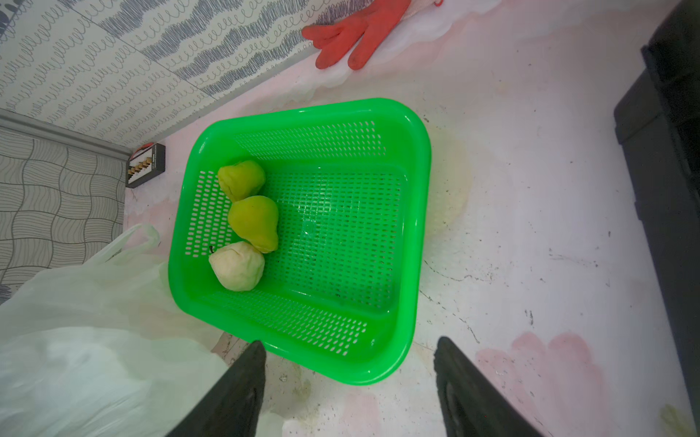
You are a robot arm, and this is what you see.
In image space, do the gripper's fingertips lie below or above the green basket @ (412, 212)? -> Below.
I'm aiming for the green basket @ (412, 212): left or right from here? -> right
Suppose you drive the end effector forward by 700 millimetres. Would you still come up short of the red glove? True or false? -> False.
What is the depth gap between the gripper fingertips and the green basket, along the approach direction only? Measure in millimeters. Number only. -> 135
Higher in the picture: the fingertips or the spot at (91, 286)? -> The spot at (91, 286).
